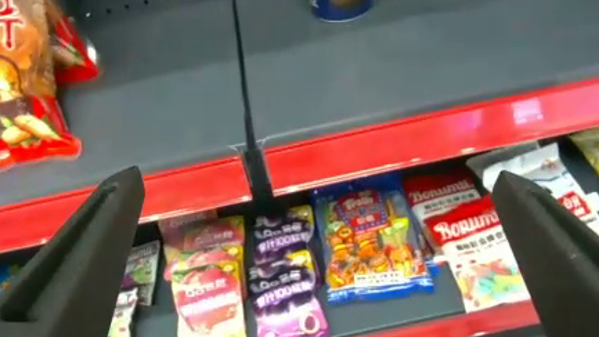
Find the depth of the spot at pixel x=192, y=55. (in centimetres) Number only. 48.7
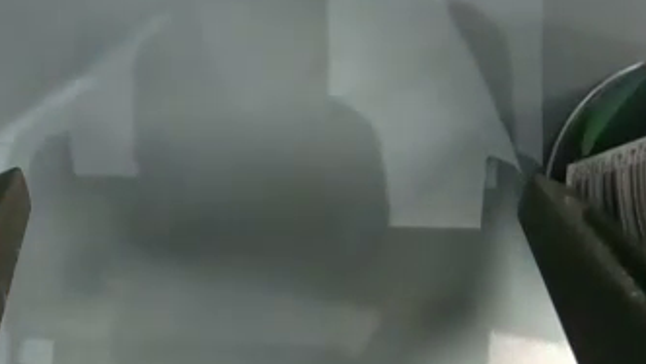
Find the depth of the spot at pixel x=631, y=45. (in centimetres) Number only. 15.3
